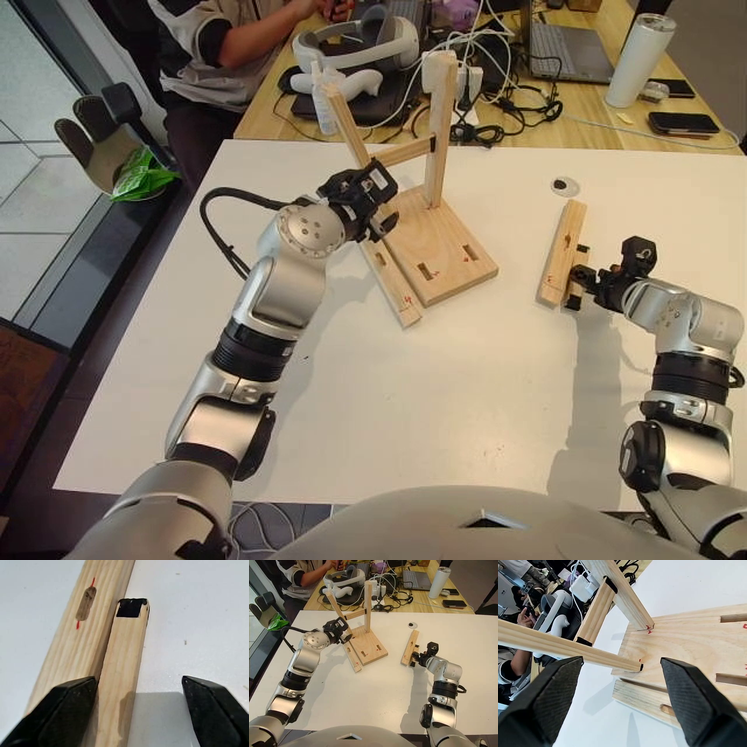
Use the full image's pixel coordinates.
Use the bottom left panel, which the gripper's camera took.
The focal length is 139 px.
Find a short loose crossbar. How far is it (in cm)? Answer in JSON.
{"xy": [122, 672], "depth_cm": 9.3}
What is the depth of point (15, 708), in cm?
11.5
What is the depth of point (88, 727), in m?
0.087
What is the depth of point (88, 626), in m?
0.103
